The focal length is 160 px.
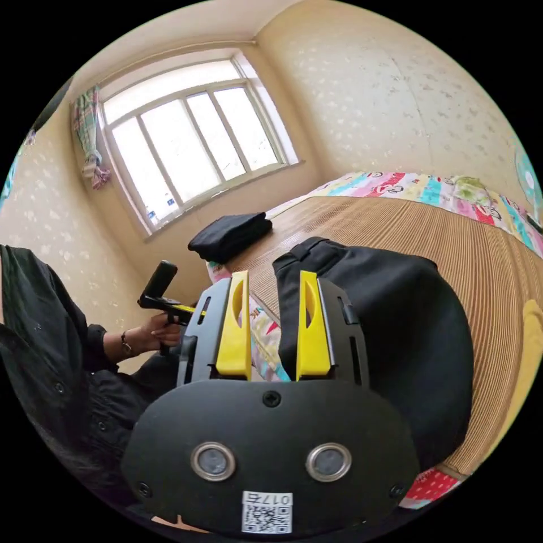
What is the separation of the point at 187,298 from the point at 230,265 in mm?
1185

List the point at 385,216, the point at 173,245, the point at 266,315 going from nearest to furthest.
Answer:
the point at 266,315, the point at 385,216, the point at 173,245

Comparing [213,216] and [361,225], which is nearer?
[361,225]

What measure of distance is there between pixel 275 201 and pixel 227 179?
557 mm

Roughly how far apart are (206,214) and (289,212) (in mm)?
829

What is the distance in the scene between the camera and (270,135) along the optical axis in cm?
139.6

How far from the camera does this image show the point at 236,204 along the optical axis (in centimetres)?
141.8

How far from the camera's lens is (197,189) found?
4.300 feet

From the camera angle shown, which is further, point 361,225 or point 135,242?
point 135,242

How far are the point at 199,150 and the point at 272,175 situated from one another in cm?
80.0

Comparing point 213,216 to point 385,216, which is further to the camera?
point 213,216

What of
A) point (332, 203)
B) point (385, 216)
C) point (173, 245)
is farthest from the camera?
point (173, 245)

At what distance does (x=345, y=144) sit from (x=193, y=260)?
192.2 cm

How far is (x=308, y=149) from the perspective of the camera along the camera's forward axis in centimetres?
146.4

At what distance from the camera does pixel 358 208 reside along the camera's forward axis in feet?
2.123

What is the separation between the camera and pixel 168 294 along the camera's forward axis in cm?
142.7

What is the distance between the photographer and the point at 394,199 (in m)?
0.579

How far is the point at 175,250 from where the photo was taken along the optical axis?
4.311 ft

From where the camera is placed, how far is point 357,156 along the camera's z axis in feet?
3.754

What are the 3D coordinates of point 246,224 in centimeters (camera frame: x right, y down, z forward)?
(-12.6, -25.1, 72.0)

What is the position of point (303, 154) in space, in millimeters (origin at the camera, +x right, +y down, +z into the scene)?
(352, -1410, 1469)

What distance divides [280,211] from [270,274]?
71.8cm

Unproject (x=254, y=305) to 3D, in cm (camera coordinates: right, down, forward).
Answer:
(-4.5, 7.0, 39.3)
